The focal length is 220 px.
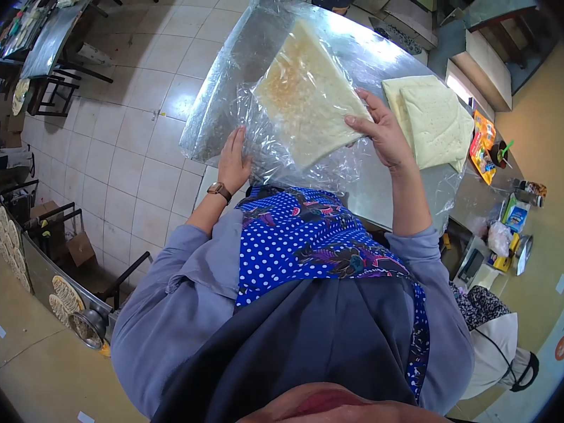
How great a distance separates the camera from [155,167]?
125.4 centimetres

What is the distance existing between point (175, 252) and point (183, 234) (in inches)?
2.03

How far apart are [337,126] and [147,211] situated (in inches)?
59.11

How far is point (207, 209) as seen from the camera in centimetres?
44.0

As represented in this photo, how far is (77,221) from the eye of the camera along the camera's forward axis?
126.2cm

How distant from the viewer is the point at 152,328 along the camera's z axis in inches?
5.94

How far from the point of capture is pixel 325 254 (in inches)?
8.26

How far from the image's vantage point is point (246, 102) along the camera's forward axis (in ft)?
1.677

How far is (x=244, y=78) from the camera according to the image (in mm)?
482

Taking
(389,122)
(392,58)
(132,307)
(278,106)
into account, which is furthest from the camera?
(392,58)

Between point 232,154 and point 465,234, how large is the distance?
115.9 centimetres

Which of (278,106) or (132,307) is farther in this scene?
(278,106)

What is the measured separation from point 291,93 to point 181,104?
44.35 inches

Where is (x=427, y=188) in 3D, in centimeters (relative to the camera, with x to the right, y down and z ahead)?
(49.8, -7.6, 61.8)

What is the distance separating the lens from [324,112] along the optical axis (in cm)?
32.4

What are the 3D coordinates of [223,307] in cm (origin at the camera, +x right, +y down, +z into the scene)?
(-5.2, 8.6, 17.5)

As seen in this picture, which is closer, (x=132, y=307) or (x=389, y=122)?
(x=132, y=307)

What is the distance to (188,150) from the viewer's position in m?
0.545

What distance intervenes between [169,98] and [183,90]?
4.13 inches

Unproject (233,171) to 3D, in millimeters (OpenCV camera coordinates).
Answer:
(-107, -88, 469)

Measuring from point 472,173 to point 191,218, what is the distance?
3.529ft

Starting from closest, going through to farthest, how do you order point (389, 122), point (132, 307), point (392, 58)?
point (132, 307) → point (389, 122) → point (392, 58)
